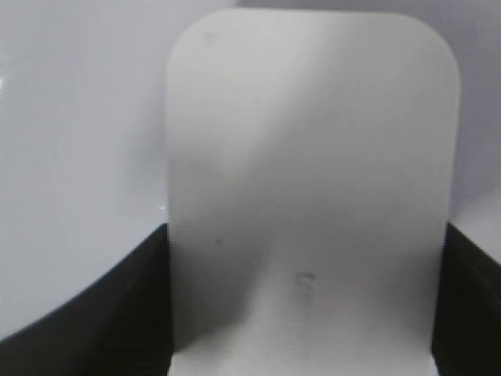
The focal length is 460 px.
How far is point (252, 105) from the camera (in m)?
0.10
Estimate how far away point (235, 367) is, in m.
0.10
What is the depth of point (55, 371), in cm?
6.1
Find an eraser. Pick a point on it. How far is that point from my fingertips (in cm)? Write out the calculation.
Where the fingertips would meet: at (301, 251), depth ≈ 12.1 cm
Eraser: at (309, 180), depth ≈ 9.8 cm
Forward = object depth - fingertip depth = 9.8 - 12.1 = -2.3 cm
Right of the fingertips ≈ 0.2 cm
Down from the fingertips ≈ -2.0 cm
Straight-line distance = √(forward² + right² + down²) = √((-2.3)² + 0.2² + (-2.0)²) = 3.1 cm
